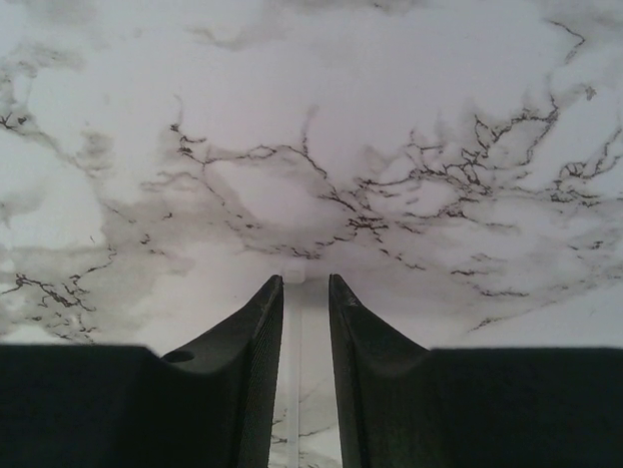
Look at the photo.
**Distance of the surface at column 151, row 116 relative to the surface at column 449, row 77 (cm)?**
The surface at column 151, row 116 lies at a distance from the surface at column 449, row 77 of about 11.6 cm.

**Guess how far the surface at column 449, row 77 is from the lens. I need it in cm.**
In this image, the depth of the surface at column 449, row 77 is roughly 14.7 cm.

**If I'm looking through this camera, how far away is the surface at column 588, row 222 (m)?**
The range from the camera to the surface at column 588, row 222 is 0.145 m.

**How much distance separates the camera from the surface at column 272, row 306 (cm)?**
The z-distance from the camera to the surface at column 272, row 306 is 11.2 cm.

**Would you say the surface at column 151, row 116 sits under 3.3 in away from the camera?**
No.

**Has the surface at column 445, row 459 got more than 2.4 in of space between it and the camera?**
No.

